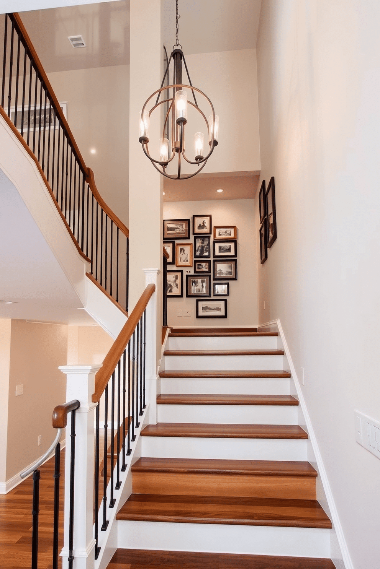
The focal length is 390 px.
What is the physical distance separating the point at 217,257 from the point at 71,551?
4997mm

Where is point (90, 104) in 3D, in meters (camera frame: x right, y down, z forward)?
(-1.49, -2.69, 5.81)

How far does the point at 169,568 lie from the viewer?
188 centimetres

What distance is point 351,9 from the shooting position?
157cm

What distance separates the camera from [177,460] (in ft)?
8.27

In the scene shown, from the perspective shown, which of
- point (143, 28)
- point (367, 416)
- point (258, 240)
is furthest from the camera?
point (258, 240)

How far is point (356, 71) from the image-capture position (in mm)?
1532

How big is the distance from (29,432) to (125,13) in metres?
5.69

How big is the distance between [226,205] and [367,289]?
5133 millimetres

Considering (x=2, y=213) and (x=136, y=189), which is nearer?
(x=2, y=213)

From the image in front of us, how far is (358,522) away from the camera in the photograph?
160cm

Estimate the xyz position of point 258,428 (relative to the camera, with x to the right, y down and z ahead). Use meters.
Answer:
(0.47, 0.98, 2.66)

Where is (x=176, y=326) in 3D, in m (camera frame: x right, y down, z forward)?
(-0.22, 0.67, 6.20)

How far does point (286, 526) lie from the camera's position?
197 cm

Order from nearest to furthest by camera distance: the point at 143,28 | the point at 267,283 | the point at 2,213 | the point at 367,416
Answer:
the point at 367,416 < the point at 2,213 < the point at 143,28 < the point at 267,283

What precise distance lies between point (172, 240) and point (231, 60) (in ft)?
8.98

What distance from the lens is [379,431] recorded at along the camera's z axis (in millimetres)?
1375

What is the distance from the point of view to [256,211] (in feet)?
19.3

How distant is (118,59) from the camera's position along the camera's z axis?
5625 millimetres

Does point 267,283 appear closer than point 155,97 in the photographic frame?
No

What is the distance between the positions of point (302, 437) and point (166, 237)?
4.50m

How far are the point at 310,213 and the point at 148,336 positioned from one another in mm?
1490
